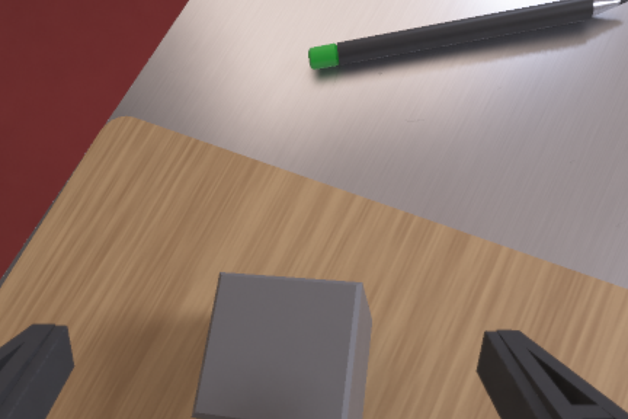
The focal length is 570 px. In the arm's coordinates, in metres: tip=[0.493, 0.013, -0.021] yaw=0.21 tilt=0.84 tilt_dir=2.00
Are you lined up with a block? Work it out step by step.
Block: pixel (287, 358)
Spot straight below the gripper: (314, 386)
Gap right in the image ≈ -0.008 m
Gap up in the image ≈ 0.007 m
Image right, in the arm's axes = (cos(yaw), sin(yaw)) = (cos(0.21), sin(0.21)) = (0.978, 0.208)
Image up, in the arm's axes = (-sin(yaw), cos(yaw)) = (-0.208, 0.978)
Move = gap right × image right + gap up × image up = -0.008 × (0.978, 0.208) + 0.007 × (-0.208, 0.978) = (-0.009, 0.005) m
New position = tip + move = (0.493, 0.013) + (-0.009, 0.005) = (0.484, 0.018) m
Length of the move = √((-0.009)² + 0.005²) = 0.010 m
Lined up (within 0.02 m)? 0.010 < 0.02, so yes
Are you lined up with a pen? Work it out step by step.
Pen: pixel (461, 31)
Spot straight below the gripper: (314, 386)
Gap right in the image ≈ 0.051 m
Gap up in the image ≈ 0.136 m
Image right, in the arm's axes = (cos(yaw), sin(yaw)) = (cos(0.21), sin(0.21)) = (0.978, 0.208)
Image up, in the arm's axes = (-sin(yaw), cos(yaw)) = (-0.208, 0.978)
Move = gap right × image right + gap up × image up = 0.051 × (0.978, 0.208) + 0.136 × (-0.208, 0.978) = (0.022, 0.144) m
New position = tip + move = (0.493, 0.013) + (0.022, 0.144) = (0.515, 0.157) m
Length of the move = √(0.022² + 0.144²) = 0.146 m
Lined up (within 0.02 m)? 0.146 ≥ 0.02, so no
